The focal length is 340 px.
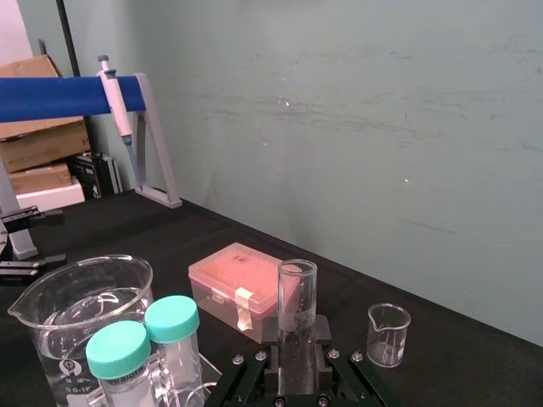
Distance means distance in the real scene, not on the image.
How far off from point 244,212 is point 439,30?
0.728 metres

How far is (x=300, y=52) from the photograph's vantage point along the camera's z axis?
76.6 centimetres

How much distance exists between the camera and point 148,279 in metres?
0.270

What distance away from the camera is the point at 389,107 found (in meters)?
0.662

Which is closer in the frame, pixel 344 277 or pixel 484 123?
pixel 344 277

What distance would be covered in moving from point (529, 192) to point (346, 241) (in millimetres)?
396

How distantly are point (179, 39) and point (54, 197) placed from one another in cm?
102.1

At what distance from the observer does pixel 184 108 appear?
1153 millimetres

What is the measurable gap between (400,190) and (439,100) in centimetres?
19.0

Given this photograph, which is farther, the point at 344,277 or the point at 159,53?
the point at 159,53

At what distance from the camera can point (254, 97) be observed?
912 millimetres

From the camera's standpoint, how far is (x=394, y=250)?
2.477 feet

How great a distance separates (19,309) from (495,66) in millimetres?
676

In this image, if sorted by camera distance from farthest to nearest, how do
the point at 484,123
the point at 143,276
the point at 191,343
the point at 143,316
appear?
the point at 484,123
the point at 143,276
the point at 143,316
the point at 191,343

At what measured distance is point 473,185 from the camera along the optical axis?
60.0cm

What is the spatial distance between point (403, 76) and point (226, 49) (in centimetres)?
51.8

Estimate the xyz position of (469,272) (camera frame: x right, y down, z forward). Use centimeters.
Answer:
(38.1, 12.5, 65.0)

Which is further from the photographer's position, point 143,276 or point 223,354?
point 223,354

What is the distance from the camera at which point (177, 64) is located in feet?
3.628

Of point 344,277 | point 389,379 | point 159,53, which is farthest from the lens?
point 159,53

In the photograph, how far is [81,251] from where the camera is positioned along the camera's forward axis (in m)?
0.558

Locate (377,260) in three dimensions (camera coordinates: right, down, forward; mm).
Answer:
(245, 123, 794)

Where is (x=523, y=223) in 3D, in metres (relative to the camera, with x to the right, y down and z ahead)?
(0.422, 0.025, 0.561)
